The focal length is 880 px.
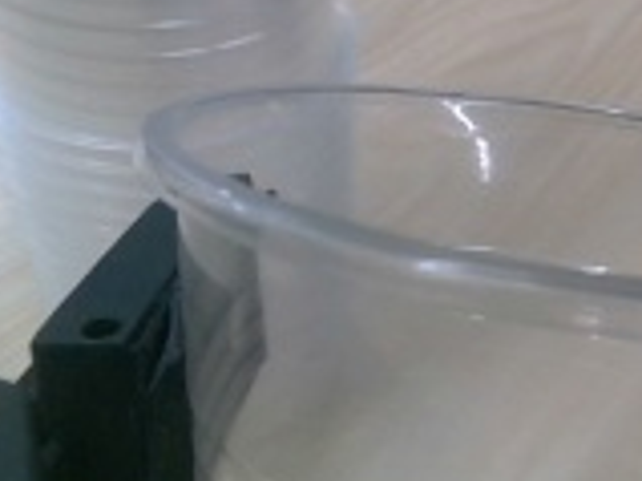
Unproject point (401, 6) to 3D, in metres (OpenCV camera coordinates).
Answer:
(0.034, -0.096, 0.354)

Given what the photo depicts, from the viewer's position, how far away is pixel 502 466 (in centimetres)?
6.1

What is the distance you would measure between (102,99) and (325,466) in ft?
0.312

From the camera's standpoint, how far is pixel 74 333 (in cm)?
7.4

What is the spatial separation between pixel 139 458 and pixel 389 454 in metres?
0.023

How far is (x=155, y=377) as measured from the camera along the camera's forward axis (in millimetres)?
76

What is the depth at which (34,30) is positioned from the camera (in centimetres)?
14.0

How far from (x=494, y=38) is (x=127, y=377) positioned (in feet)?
0.959

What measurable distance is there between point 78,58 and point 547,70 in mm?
223

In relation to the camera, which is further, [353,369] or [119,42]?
[119,42]

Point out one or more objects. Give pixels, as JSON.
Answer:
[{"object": "single clear cup", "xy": [551, 301]}]

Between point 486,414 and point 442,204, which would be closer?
point 486,414

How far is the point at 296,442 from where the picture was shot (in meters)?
0.067

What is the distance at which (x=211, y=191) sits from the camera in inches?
2.62

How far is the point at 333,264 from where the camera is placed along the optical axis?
0.059 meters

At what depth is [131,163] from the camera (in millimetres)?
153

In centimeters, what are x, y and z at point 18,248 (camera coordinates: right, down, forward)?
(-8.3, 0.2, 25.6)
